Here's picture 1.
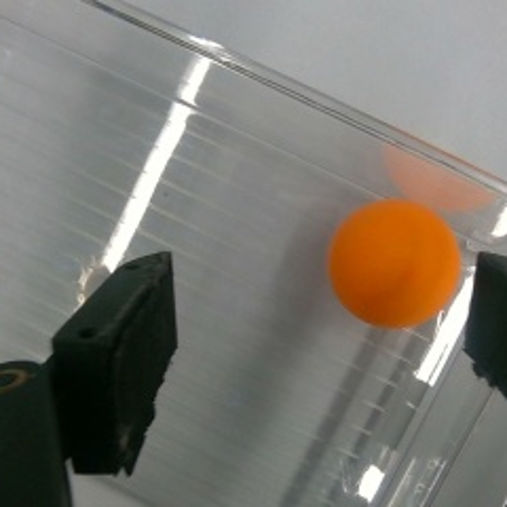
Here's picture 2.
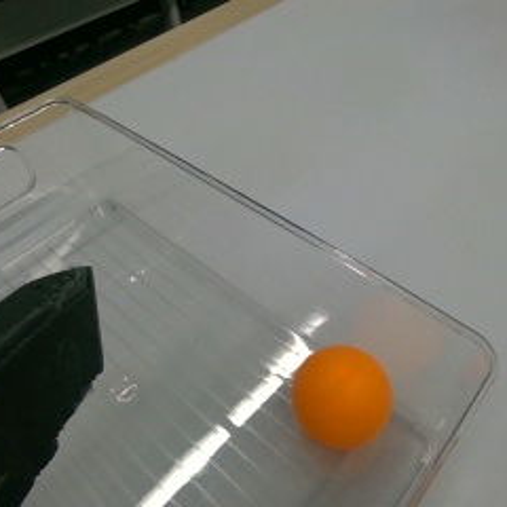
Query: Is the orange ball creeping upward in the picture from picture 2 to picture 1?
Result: yes
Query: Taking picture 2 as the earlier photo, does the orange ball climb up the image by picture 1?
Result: yes
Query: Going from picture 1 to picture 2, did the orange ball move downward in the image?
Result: yes
